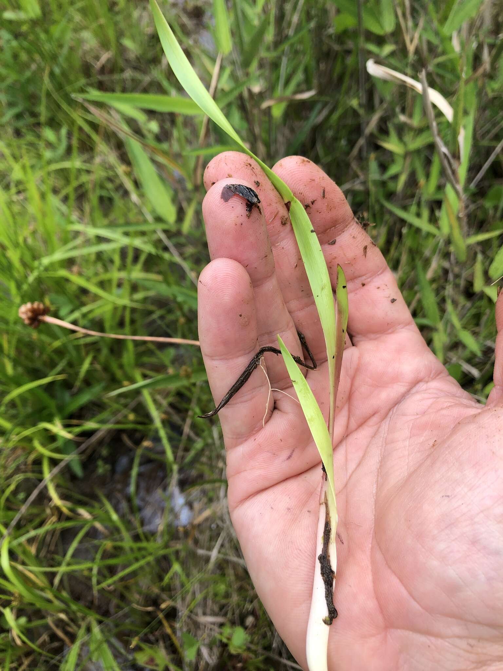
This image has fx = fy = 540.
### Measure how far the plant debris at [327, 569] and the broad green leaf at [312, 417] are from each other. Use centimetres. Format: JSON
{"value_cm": 4.5}

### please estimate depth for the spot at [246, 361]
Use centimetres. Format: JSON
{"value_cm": 17.9}

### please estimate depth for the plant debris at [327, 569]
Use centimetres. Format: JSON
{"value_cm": 15.8}

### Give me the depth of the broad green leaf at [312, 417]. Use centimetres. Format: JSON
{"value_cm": 15.8}

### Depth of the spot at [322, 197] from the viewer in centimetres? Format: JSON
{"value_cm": 19.1}

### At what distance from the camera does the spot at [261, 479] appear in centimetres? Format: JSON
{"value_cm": 18.0}

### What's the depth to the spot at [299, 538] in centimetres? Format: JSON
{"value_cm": 16.8}

